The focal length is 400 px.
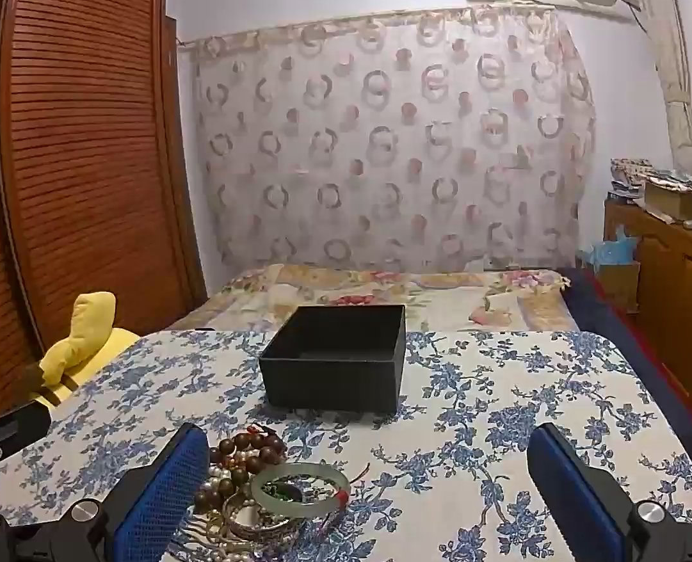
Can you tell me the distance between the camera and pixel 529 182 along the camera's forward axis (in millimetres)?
1989

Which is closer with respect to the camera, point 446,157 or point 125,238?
point 125,238

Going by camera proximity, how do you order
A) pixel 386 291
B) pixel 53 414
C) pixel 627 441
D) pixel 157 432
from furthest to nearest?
1. pixel 386 291
2. pixel 53 414
3. pixel 157 432
4. pixel 627 441

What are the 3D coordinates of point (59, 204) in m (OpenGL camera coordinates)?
(-0.776, 0.226, -0.849)

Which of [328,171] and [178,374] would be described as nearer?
[178,374]

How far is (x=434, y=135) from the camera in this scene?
204.1 centimetres

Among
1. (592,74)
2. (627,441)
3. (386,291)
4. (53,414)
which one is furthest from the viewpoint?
(592,74)

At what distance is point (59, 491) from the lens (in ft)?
0.848

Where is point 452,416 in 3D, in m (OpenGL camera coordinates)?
(0.097, -0.122, -0.335)

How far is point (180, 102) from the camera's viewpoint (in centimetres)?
213.0

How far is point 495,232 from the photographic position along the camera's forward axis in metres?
2.129

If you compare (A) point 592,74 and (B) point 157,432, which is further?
(A) point 592,74

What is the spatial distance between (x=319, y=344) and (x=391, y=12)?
2.120m

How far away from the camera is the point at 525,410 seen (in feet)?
1.076

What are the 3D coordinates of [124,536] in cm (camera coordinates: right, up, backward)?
(-4.8, -5.1, -6.0)

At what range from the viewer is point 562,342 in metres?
0.433

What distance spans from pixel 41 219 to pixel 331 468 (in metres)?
0.975

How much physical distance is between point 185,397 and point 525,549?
0.371 m

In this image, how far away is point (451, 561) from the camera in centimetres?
19.5

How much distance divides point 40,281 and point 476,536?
1.055m

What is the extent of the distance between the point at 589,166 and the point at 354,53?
1479 millimetres

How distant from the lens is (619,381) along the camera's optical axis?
0.340 meters

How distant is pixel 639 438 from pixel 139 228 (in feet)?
4.572
